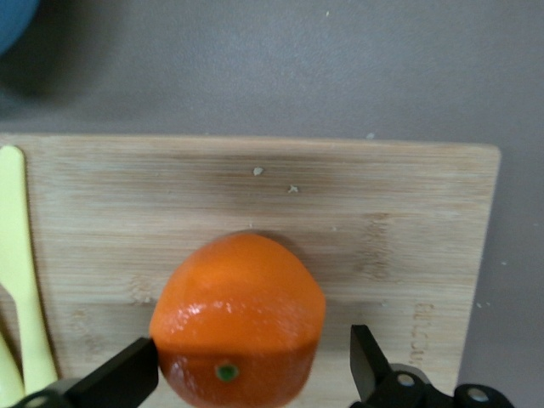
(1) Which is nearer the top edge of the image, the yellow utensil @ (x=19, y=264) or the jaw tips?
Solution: the yellow utensil @ (x=19, y=264)
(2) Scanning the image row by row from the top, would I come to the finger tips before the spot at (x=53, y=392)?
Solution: yes
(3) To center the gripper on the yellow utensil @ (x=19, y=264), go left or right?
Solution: left
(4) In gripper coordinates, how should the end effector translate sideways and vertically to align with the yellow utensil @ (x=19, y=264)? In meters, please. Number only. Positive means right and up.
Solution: -0.122, 0.032
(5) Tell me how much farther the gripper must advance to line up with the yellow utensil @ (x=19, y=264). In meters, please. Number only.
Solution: 0.008
